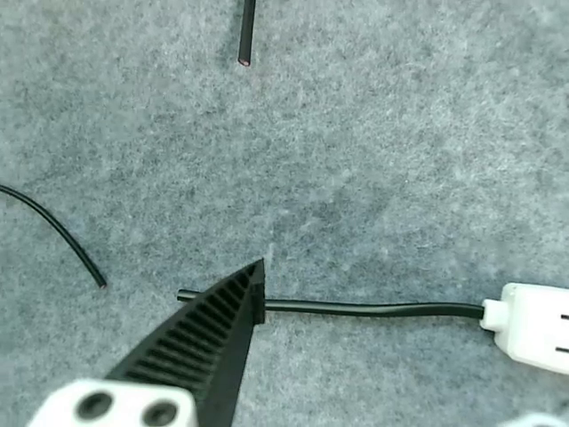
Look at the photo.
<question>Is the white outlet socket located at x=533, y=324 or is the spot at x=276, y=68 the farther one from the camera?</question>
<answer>the spot at x=276, y=68</answer>
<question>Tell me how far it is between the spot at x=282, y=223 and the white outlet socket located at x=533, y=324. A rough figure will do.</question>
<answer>10 cm</answer>
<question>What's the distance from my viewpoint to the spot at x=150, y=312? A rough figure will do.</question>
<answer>19 cm</answer>
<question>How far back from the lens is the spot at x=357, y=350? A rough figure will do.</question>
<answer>17 cm</answer>
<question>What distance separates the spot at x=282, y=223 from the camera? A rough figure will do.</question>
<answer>18 cm</answer>
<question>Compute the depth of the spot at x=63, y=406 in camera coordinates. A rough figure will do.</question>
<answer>7 cm</answer>
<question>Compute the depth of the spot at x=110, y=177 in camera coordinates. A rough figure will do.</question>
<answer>20 cm</answer>
